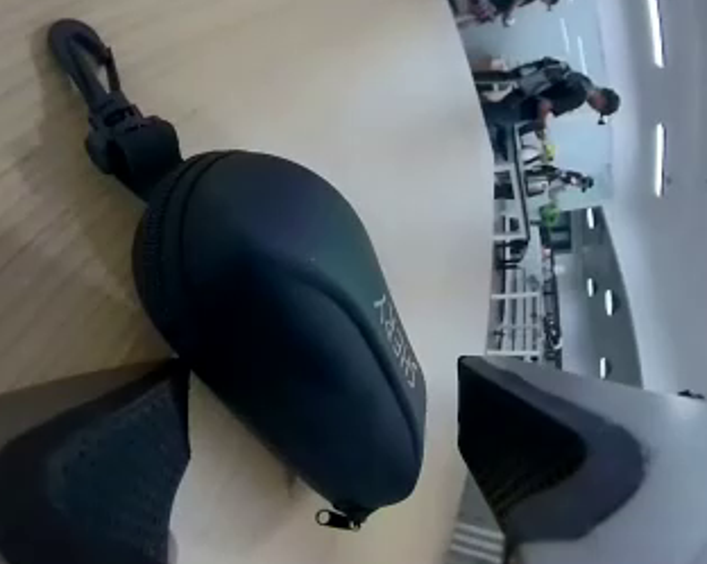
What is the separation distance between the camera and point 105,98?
2.94 inches

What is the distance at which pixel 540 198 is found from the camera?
2776mm

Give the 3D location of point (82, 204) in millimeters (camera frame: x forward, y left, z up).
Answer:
(80, 78, 18)

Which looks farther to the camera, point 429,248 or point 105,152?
point 429,248

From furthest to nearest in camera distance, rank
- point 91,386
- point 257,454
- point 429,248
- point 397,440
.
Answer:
point 429,248, point 257,454, point 397,440, point 91,386

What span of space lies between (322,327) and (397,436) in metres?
0.053

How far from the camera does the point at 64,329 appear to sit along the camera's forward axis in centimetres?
7.8

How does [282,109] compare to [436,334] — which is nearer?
[282,109]

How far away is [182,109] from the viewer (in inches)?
4.15

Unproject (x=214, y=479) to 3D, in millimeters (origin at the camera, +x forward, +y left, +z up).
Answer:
(121, 50, -76)

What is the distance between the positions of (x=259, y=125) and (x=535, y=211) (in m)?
3.115

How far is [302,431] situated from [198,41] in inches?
5.80

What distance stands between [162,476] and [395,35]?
1.288 ft

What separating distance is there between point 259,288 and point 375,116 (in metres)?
0.223

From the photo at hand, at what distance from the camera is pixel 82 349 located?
0.083 m

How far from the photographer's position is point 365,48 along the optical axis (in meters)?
0.238

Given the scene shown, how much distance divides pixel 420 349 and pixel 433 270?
85mm

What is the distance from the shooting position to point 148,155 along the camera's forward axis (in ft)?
0.277

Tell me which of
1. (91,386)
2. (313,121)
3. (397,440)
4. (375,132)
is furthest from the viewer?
(375,132)

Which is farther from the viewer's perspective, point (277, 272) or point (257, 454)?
point (257, 454)

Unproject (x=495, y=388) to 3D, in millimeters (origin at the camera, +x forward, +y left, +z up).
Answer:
(73, -30, -24)

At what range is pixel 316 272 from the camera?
0.072 meters

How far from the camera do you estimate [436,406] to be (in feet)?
1.150
